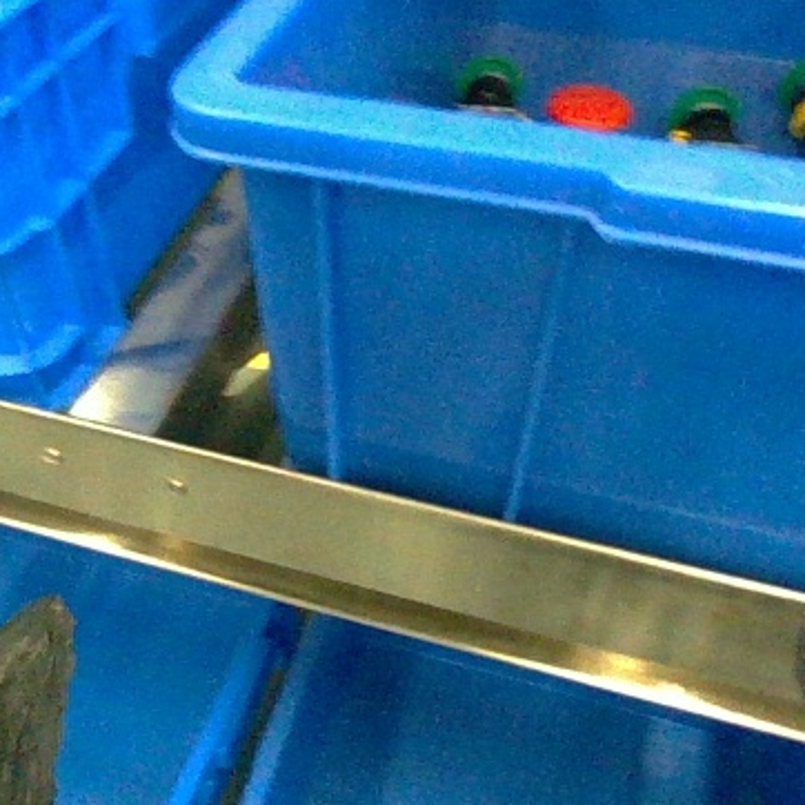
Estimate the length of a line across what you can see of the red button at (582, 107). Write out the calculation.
Actual span ≈ 5.0 cm
Edge pixels: (548, 107), (632, 107)
Apparent span = 632 - 548 = 84 px
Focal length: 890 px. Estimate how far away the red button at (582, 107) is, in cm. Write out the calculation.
Depth = focal length * actual span / apparent span = 890 * 5.0 / 84 = 53.0 cm
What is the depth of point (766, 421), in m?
0.249
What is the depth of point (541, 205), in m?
0.204
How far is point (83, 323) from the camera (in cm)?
37.3
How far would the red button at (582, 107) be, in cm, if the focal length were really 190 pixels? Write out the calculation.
Depth = focal length * actual span / apparent span = 190 * 5.0 / 84 = 11.3 cm
